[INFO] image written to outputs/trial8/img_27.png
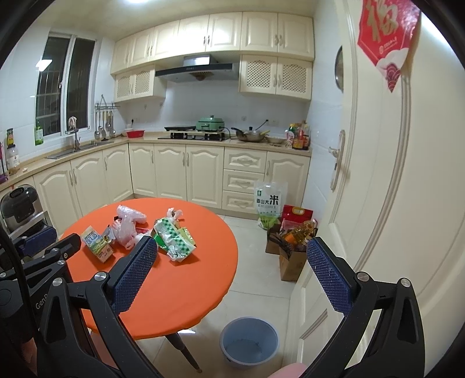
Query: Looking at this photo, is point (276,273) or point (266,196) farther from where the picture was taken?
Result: Point (266,196).
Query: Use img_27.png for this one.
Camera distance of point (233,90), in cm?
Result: Maybe 205cm.
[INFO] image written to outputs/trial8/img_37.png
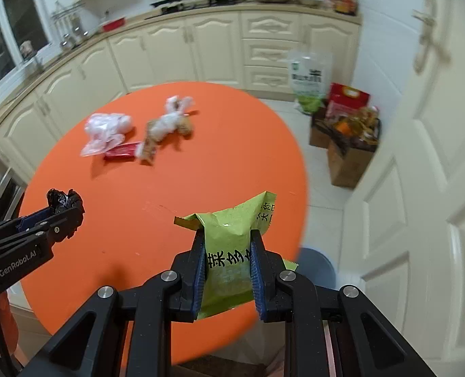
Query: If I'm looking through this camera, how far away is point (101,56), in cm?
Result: That's 137cm.
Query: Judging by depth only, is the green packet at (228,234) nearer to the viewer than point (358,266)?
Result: Yes
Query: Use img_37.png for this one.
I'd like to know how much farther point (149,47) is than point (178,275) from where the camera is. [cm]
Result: Point (149,47) sits 133cm further back.
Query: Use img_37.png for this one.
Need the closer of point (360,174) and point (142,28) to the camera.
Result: Point (360,174) is nearer.
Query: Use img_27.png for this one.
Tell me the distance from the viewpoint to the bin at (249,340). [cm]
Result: Maybe 68cm.
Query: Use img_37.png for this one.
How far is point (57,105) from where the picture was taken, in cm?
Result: Looks like 112cm.
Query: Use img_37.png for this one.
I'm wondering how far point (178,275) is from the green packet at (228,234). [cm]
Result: About 4cm, straight-line.
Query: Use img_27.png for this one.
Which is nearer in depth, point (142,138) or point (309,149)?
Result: Point (309,149) is closer to the camera.
